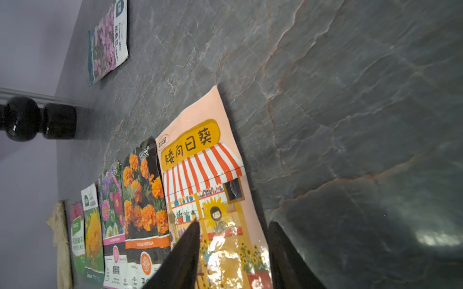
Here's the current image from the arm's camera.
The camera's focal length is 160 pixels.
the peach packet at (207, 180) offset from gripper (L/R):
left: 22 mm
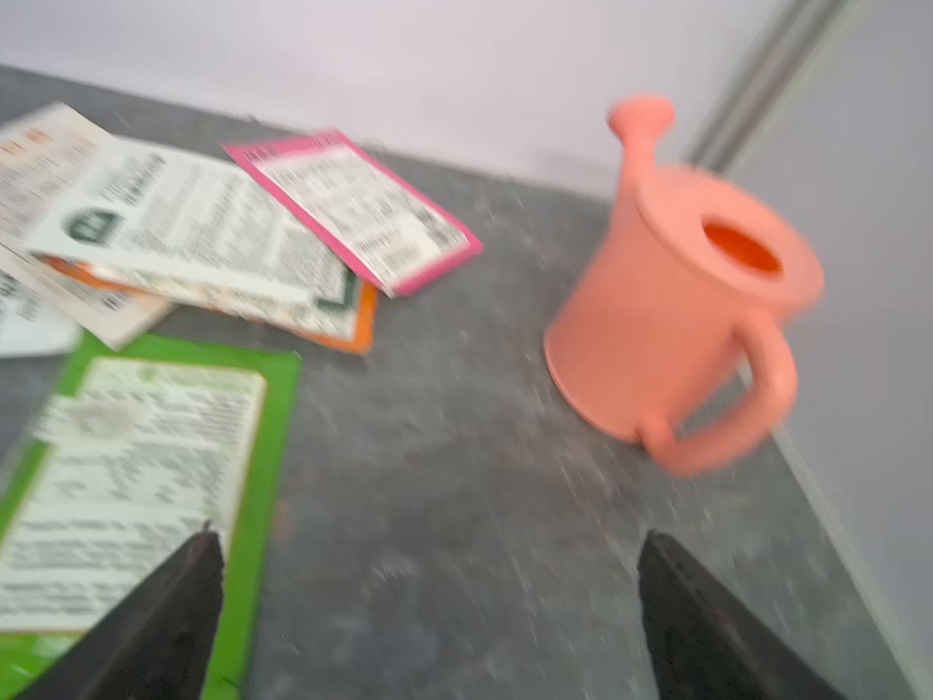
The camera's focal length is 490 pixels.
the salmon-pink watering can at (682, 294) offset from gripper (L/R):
right: 120 mm
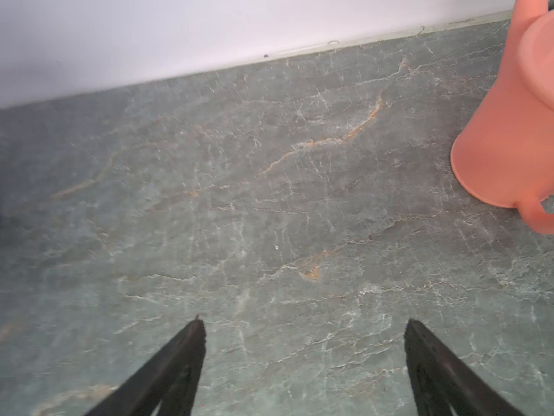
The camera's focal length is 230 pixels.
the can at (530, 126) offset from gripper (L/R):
right: 157 mm
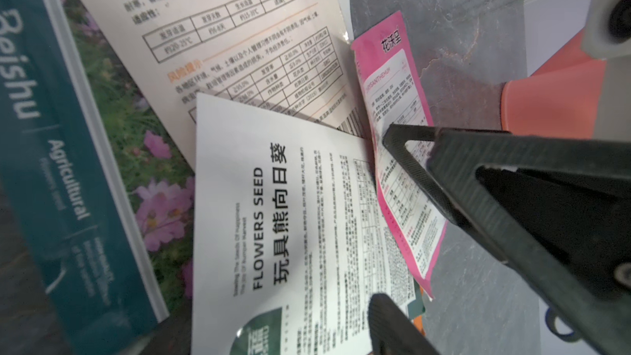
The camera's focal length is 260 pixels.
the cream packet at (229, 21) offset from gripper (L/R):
left: 22 mm
